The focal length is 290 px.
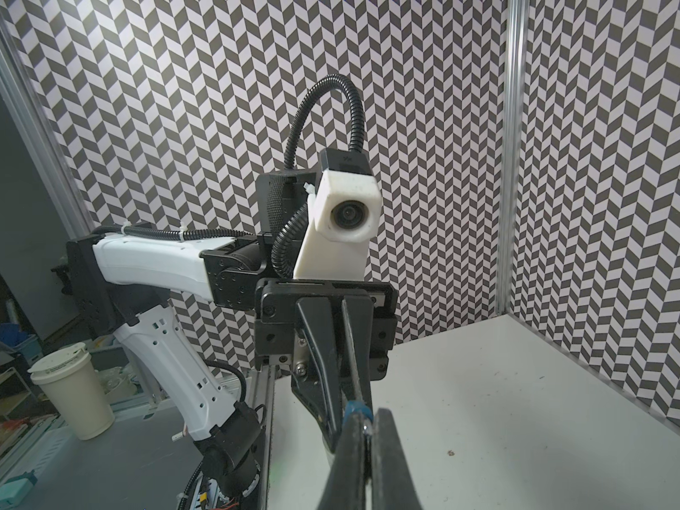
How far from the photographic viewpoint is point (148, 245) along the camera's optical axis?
1.114 feet

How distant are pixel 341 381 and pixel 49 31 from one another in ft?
2.467

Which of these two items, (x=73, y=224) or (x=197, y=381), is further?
(x=73, y=224)

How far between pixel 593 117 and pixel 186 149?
0.818 m

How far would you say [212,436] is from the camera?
42.6 centimetres

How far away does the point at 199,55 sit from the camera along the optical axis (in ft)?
1.937

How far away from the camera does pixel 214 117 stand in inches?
24.46

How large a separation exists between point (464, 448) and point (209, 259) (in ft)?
1.681

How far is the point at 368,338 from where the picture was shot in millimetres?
164

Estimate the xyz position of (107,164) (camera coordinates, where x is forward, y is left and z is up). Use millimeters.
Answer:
(609, 455, 164)

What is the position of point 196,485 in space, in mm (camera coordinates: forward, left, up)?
(507, 254, -387)

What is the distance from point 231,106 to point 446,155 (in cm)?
51.4

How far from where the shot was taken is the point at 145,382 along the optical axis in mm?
712

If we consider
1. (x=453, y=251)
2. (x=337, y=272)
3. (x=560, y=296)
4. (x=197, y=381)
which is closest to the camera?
(x=337, y=272)

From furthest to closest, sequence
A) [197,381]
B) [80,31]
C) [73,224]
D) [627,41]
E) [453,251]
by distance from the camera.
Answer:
[453,251], [73,224], [80,31], [627,41], [197,381]

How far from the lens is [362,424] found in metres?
0.083

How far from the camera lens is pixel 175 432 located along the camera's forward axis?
0.629 meters

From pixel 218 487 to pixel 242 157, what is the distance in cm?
59.8

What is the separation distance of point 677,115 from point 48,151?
1062 mm

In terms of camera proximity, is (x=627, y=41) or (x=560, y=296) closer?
(x=627, y=41)

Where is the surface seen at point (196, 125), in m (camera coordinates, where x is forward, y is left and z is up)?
(0.619, 0.287, 0.246)

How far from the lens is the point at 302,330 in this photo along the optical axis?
17.3 centimetres
